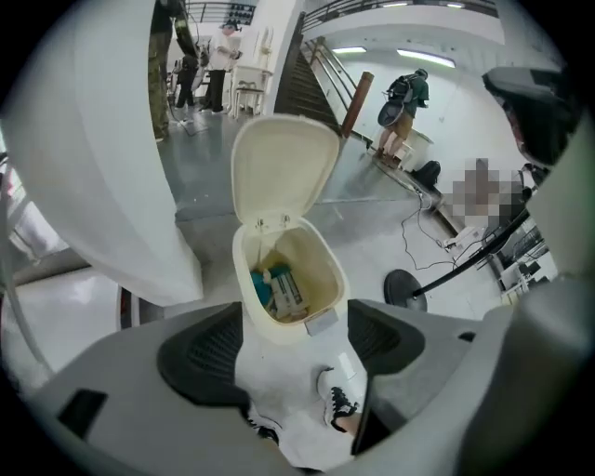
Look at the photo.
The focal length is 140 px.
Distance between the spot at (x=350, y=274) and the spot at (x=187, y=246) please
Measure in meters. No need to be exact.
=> Roughly 0.82 meters in a straight line.
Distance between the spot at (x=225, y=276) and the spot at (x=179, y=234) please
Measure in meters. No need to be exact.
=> Roughly 0.28 meters in a straight line.
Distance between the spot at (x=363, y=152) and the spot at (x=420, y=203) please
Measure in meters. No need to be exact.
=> Roughly 1.11 meters in a straight line.
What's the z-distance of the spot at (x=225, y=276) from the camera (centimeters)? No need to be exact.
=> The depth is 59 centimeters.
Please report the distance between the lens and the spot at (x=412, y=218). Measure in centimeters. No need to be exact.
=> 146 centimeters.
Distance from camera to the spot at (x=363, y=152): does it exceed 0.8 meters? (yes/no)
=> Yes.
